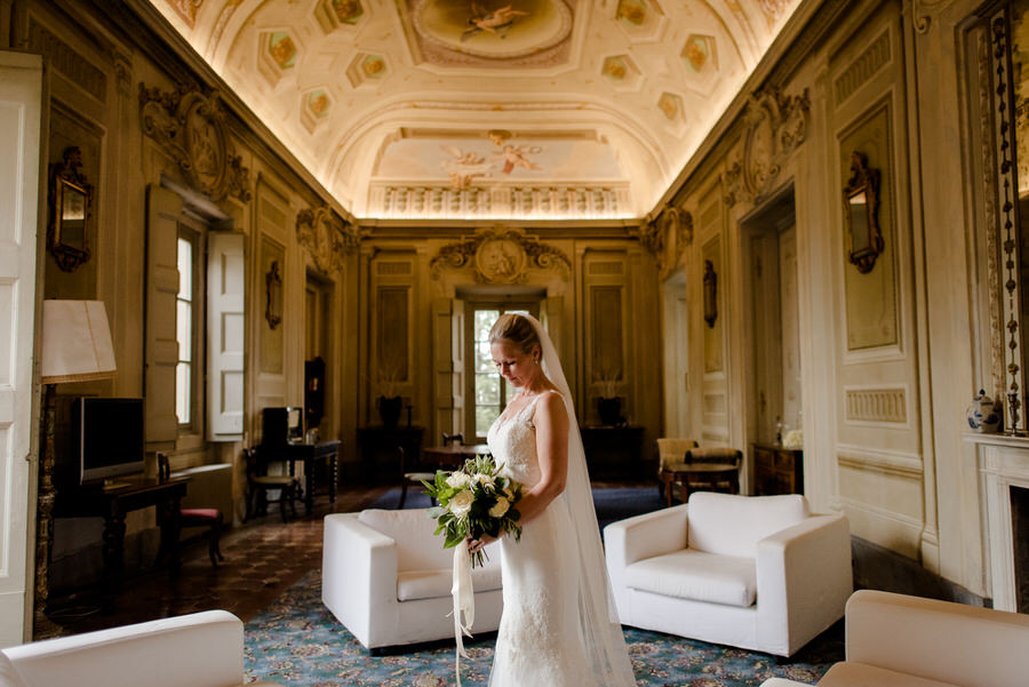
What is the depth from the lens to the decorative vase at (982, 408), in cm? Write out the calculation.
Edge pixels: (983, 388), (983, 433)
Physical size across the line of sight ≈ 22.2 cm
Size in pixels = 433 − 388 = 45 px
Focal length ≈ 700 px
Distance = focal length × physical size ÷ size in pixels = 700 × 22.2 ÷ 45 = 345.3 cm
